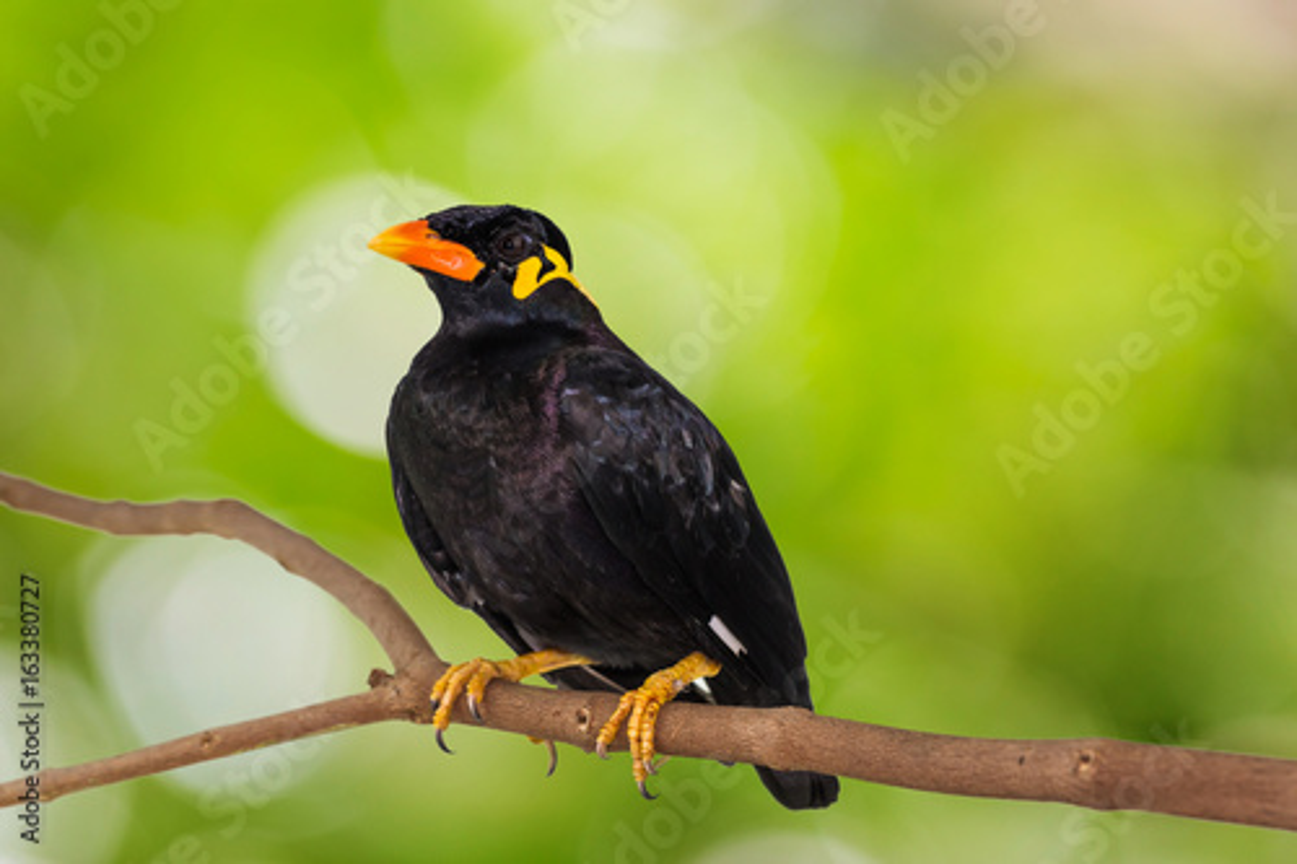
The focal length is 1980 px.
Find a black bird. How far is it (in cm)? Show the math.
Location: (579, 496)
Edges: (408, 227), (792, 808)
Size in the image = sqrt((792 - 408)^2 + (808 - 227)^2) = 696 px
Physical size ≈ 23.5 cm
Distance = focal length * physical size / size in the image = 1980 * 23.5 / 696 = 66.9 cm
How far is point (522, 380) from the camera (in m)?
0.670
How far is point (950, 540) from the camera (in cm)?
79.9
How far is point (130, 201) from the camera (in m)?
0.808
